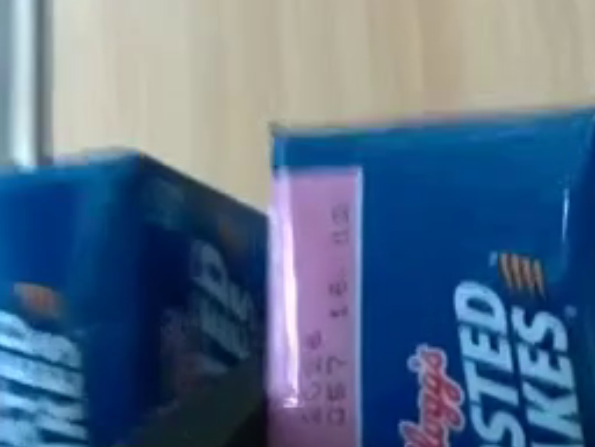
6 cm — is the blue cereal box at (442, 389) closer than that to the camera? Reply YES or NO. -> NO
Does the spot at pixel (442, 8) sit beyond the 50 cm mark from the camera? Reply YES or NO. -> NO
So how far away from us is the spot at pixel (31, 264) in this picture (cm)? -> 10 cm
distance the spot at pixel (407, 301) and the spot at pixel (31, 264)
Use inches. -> 2 in
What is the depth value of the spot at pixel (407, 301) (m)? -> 0.08 m
